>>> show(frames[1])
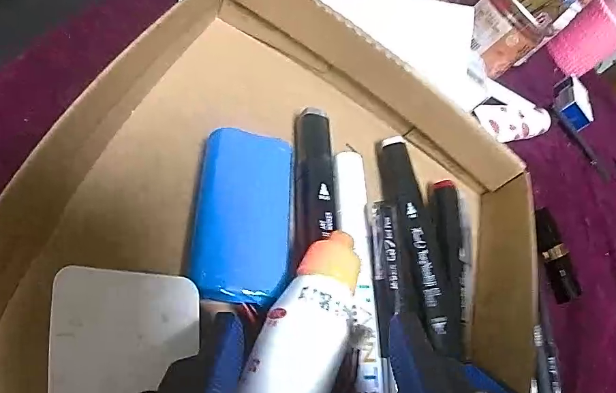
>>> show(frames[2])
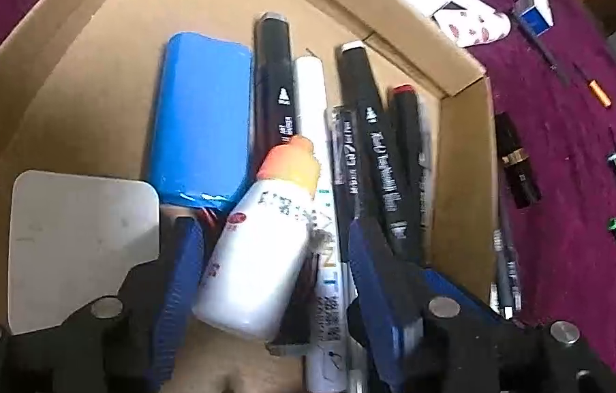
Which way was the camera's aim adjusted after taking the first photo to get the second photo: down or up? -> down
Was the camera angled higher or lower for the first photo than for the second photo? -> higher
